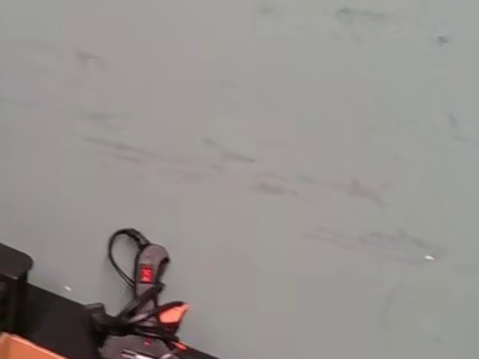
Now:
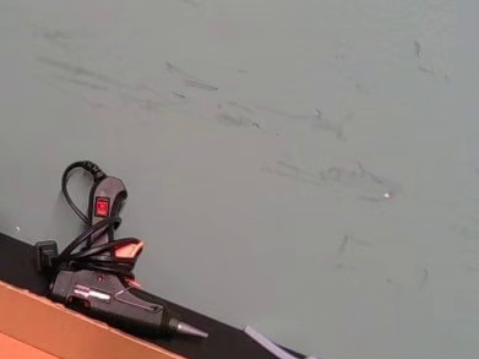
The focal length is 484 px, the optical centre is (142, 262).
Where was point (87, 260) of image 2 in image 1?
[134, 326]
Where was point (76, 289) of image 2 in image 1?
[124, 353]
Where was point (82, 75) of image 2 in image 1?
[124, 151]
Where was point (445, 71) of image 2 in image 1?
out of view
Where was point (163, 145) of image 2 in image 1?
[202, 213]
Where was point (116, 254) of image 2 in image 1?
[162, 319]
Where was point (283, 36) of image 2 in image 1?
[315, 111]
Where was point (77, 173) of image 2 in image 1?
[122, 239]
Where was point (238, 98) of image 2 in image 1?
[273, 169]
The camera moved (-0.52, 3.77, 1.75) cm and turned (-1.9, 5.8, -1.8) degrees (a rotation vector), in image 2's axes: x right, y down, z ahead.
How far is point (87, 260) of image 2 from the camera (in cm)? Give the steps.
Match in image 1: (134, 326)
Lens distortion: small
With the camera's turn undone = (134, 326) rotated by (1.9, -5.8, 1.8) degrees = (83, 309)
Parallax in y = 309 − 260 = 49 px
Pixels from centre = 309 − 262 = 47 px
Depth = (focal length × move down − pixels from centre × move ahead) / parallax = (484 × 3.77 − 47 × 1.75) / 49 = (1824.68 − 82.25) / 49 = 1742.43 / 49 = 35.6 cm
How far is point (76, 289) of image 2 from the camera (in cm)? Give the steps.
Match in image 1: (124, 353)
Lens distortion: small
With the camera's turn undone = (124, 353) rotated by (1.9, -5.8, 1.8) degrees = (72, 336)
Parallax in y = 336 − 289 = 47 px
Pixels from centre = 336 − 262 = 74 px
Depth = (focal length × move down − pixels from centre × move ahead) / parallax = (484 × 3.77 − 74 × 1.75) / 47 = (1824.68 − 129.5) / 47 = 1695.18 / 47 = 36.1 cm
